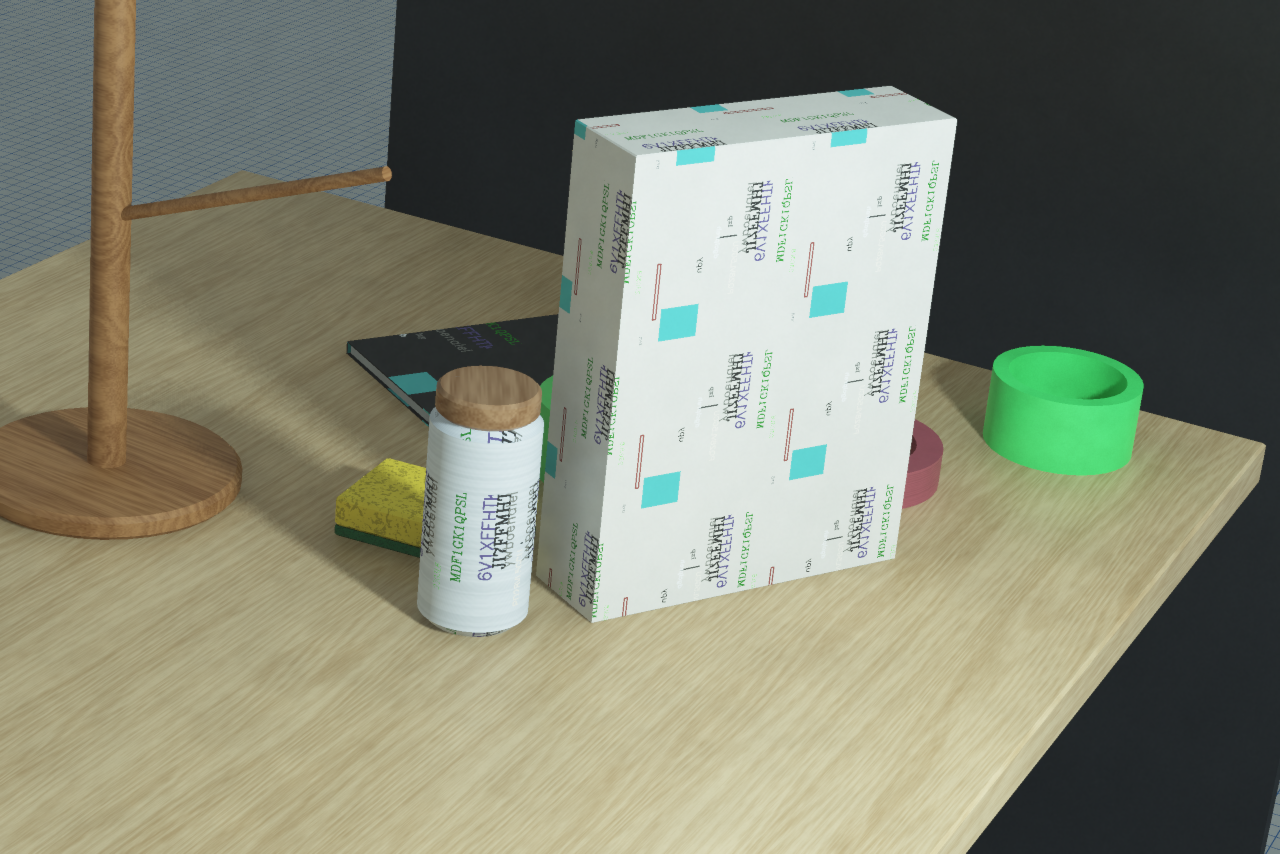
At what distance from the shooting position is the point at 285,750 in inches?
57.05

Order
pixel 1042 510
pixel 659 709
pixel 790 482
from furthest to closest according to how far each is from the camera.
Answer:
pixel 1042 510, pixel 790 482, pixel 659 709

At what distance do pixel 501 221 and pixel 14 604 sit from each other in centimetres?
92.0

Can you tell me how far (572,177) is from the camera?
1.55 meters

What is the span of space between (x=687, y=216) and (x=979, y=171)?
0.72 meters

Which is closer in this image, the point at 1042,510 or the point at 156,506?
the point at 156,506

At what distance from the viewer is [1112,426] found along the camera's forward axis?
6.022 feet

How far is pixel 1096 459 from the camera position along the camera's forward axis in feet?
6.04

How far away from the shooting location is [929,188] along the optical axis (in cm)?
160.8

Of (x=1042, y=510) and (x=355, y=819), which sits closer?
(x=355, y=819)

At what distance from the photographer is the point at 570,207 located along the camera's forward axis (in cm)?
155.4

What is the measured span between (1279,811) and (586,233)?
187.9 centimetres

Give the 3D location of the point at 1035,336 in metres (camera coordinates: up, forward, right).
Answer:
(0.069, 2.230, 0.302)

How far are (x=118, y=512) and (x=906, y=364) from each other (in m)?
0.45

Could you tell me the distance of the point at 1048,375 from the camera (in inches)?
75.07

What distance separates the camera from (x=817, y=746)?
4.924 ft

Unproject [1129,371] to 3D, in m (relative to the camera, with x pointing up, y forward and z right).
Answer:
(0.036, 1.881, 0.316)

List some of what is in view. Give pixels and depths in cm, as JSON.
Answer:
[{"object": "box", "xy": [739, 344], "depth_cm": 157.8}]
